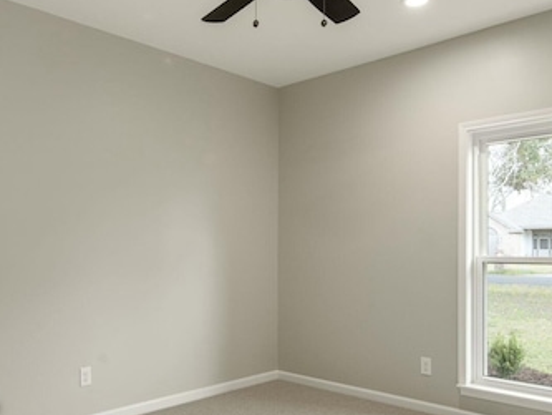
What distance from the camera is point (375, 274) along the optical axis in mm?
4260

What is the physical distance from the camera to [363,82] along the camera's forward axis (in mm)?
4453

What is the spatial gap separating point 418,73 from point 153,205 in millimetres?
2148

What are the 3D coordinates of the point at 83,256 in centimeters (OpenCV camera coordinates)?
(-127, 33, 356)

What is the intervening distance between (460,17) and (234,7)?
5.36ft

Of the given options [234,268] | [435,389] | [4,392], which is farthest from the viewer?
[234,268]

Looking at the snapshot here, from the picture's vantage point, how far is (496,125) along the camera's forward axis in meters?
3.73

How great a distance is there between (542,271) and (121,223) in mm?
2813

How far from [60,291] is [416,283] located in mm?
2469

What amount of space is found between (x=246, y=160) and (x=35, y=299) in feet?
7.02

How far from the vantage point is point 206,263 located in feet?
14.3

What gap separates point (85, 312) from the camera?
3.54 m

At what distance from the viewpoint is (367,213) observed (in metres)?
4.35

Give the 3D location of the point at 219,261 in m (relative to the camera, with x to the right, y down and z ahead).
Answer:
(-0.47, 0.45, 4.48)

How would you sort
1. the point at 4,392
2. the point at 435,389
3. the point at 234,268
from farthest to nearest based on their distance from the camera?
the point at 234,268 > the point at 435,389 > the point at 4,392

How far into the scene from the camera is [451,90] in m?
3.96

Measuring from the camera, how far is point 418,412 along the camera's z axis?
3921mm

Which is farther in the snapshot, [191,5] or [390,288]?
[390,288]

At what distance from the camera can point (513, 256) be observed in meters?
3.75

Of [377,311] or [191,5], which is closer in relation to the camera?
[191,5]

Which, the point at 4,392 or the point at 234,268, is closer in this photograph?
the point at 4,392

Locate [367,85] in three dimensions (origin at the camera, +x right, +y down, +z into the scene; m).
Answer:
(0.70, -0.94, 4.43)

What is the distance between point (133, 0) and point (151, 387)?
2583 millimetres
